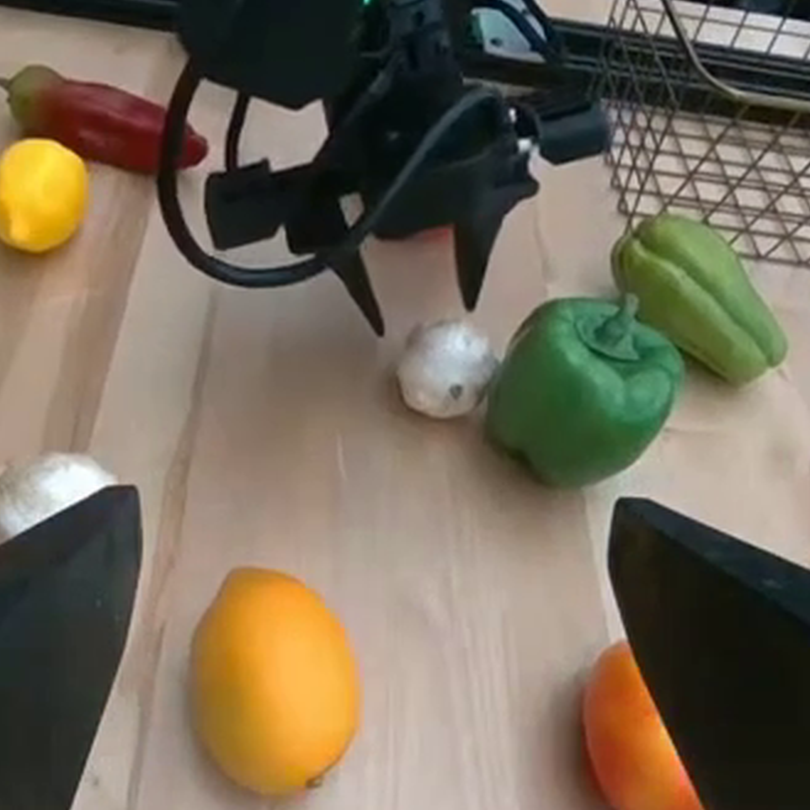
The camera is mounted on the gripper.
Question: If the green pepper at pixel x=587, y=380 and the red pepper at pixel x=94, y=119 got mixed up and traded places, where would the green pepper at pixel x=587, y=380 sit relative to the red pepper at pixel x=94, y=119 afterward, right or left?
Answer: Left

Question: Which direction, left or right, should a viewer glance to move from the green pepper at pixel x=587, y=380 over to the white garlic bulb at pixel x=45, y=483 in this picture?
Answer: Left

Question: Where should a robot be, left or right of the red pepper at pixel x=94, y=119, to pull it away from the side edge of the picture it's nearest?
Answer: Right

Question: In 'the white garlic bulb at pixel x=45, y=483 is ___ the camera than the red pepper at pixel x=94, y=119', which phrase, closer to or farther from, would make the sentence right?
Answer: Closer to

